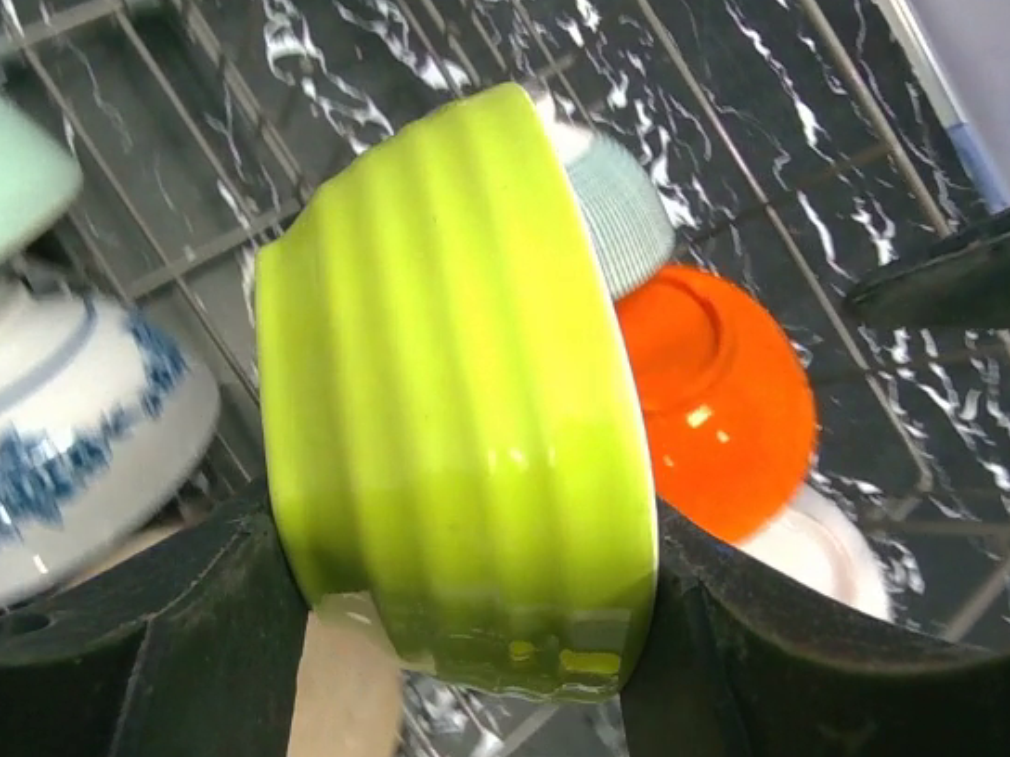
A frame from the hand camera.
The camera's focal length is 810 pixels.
Question: Please, the length of the yellow-green bowl at column 459, row 475, in cm? Roughly is fine. Just the number.
Answer: 9

Question: Looking at this photo, what's the depth of the orange bowl at column 712, row 353, in cm? Roughly is fine. Just the number.
Answer: 25

